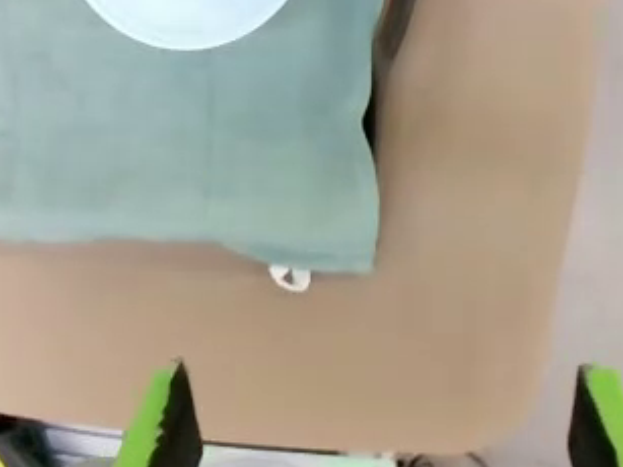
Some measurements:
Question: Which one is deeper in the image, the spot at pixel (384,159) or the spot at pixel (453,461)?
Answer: That would be the spot at pixel (453,461).

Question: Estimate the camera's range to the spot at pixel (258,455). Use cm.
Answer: I'd say 63.8 centimeters.

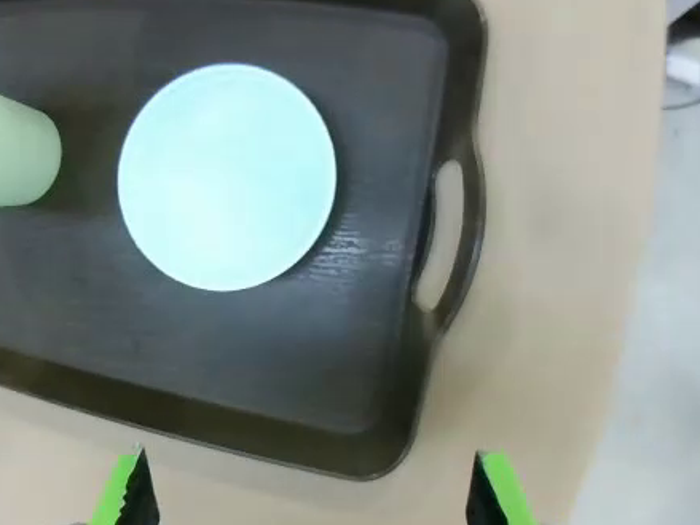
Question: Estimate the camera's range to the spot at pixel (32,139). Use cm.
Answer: I'd say 30.4 centimeters.

